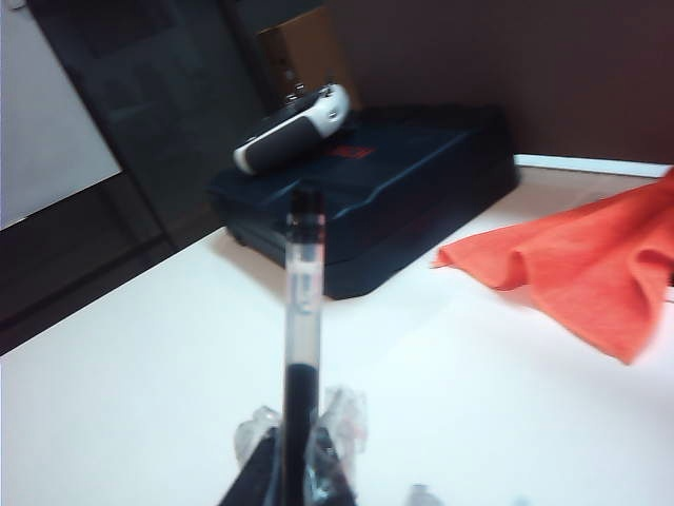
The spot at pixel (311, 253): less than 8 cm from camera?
No

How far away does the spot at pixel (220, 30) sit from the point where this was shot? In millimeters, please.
It's about 2422 mm away.

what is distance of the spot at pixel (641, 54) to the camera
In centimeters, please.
Approximately 38.9 cm.

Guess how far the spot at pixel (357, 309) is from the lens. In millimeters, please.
It's 454 mm away.

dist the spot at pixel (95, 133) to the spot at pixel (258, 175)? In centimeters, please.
Straight line: 168.4 cm.

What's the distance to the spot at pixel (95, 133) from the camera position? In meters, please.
That's 1.971 m.

